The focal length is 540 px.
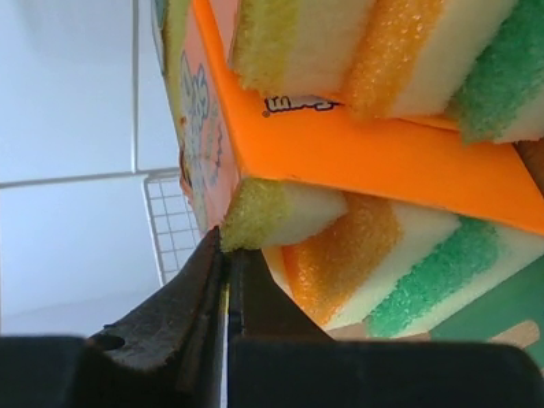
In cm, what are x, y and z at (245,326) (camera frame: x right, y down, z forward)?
(-0.4, 1.9, 8.4)

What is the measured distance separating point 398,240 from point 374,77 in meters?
0.034

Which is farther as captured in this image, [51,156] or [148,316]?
[51,156]

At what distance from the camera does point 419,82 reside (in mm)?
106

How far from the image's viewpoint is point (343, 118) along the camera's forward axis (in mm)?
117

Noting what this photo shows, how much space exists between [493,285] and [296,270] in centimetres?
4.8

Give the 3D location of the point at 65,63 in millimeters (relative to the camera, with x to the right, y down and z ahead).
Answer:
(-141, -96, 357)

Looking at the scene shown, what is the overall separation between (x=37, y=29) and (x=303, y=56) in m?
0.287

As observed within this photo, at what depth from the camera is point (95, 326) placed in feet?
2.438

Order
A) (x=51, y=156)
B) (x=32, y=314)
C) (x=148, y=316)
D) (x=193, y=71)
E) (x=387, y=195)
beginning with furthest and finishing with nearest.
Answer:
(x=32, y=314) → (x=51, y=156) → (x=193, y=71) → (x=387, y=195) → (x=148, y=316)

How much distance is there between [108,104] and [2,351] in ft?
1.289

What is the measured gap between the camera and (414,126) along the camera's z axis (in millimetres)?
121

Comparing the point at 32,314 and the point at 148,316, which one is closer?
the point at 148,316

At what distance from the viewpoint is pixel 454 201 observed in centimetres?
11.1

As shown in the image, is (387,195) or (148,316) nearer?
(148,316)

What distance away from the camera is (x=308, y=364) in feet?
0.110

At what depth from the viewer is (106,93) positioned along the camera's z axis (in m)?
0.391

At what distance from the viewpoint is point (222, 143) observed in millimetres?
116

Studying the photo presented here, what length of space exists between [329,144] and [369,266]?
3.1cm

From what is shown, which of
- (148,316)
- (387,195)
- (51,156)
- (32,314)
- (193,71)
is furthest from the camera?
(32,314)

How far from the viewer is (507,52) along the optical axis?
100 mm

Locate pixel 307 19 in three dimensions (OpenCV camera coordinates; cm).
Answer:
(0.7, -3.4, 9.8)

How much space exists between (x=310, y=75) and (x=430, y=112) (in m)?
0.028
